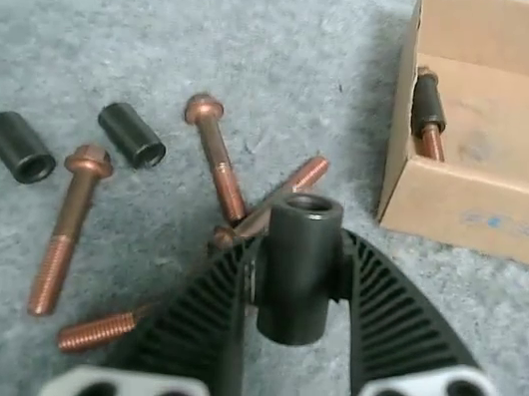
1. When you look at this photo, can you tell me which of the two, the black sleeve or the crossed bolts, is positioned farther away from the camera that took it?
crossed bolts
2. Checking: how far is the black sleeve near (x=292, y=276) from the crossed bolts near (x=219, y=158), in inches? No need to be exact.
5
